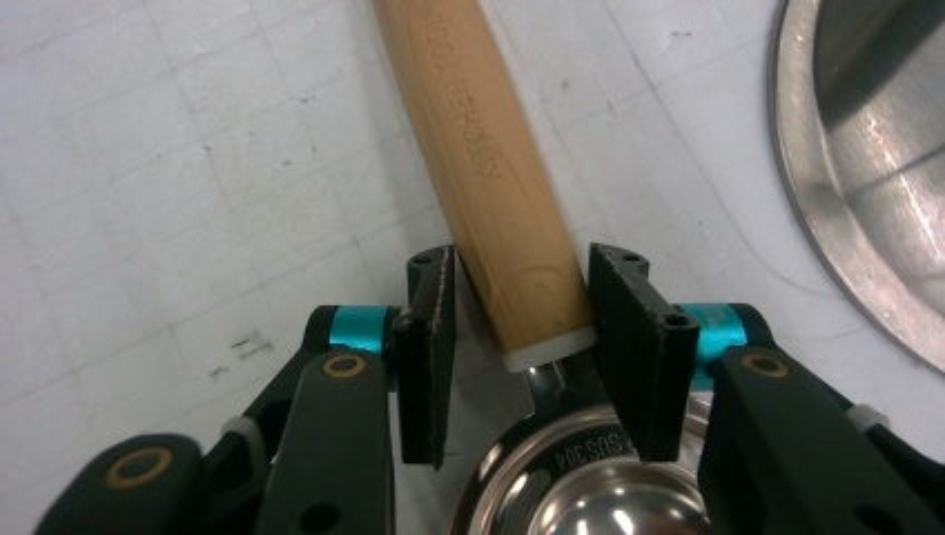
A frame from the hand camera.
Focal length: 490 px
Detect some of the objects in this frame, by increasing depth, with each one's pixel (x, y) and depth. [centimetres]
1. silver metal bowl: [580, 473], 9.4 cm
2. silver metal bowl: [859, 85], 11.0 cm

